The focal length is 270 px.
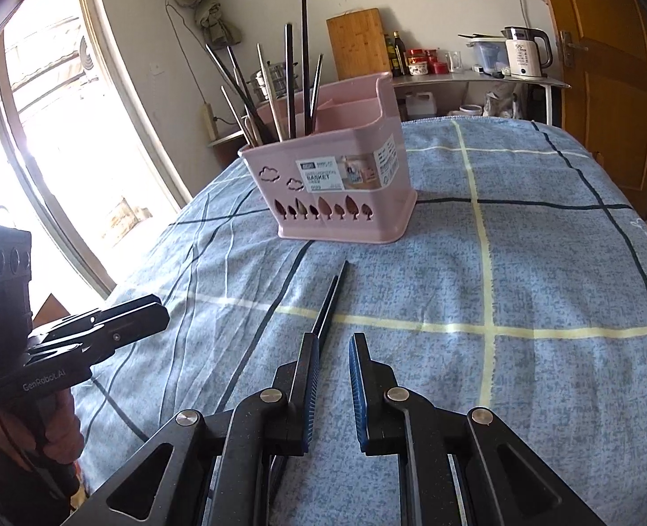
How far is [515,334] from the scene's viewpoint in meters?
0.138

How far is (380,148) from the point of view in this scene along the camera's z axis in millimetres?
195

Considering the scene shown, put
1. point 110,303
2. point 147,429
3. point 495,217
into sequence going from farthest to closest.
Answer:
point 110,303, point 495,217, point 147,429

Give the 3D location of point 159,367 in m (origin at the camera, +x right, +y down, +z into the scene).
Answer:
(-0.161, 0.099, 0.217)

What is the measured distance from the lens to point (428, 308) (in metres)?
0.179

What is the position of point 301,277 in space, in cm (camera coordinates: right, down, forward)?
(-1.9, 1.3, 24.5)

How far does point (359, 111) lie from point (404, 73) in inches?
53.64

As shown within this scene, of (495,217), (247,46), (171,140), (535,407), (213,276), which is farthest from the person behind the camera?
(247,46)

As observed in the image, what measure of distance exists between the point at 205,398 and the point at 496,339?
0.212 metres

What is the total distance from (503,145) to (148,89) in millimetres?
1523

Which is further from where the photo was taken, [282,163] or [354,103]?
[282,163]

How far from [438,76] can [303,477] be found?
1.414 m

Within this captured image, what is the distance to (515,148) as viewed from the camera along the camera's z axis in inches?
12.23

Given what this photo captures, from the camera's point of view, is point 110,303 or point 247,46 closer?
point 110,303

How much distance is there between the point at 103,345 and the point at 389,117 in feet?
0.867

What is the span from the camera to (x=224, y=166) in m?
1.515

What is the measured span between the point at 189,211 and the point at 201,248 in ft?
0.623

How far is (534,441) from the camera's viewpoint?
8.8 cm

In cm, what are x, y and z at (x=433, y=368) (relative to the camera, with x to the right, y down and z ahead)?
(6.6, 6.3, 14.6)

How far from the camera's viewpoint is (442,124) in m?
0.425

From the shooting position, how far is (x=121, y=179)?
2.725m

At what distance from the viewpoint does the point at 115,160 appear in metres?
2.357

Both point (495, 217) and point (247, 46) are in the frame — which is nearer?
point (495, 217)
